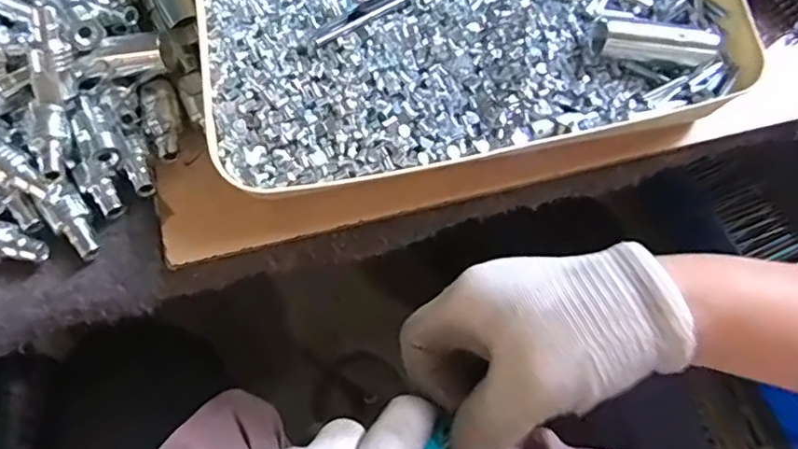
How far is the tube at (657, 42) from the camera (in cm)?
35.5
